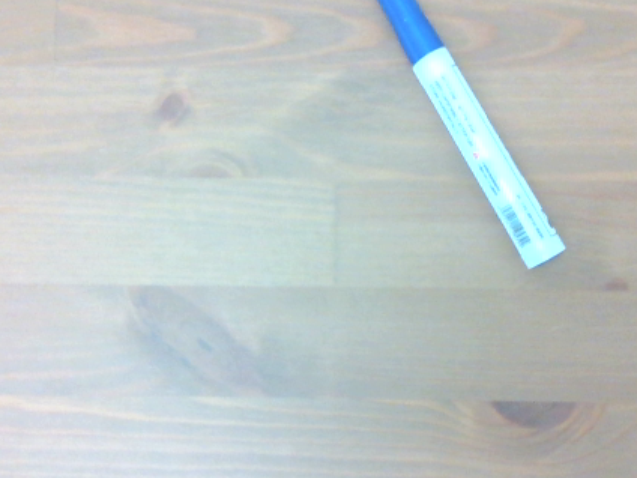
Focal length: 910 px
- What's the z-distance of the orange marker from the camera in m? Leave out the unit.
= not in frame
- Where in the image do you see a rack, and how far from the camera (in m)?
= not in frame
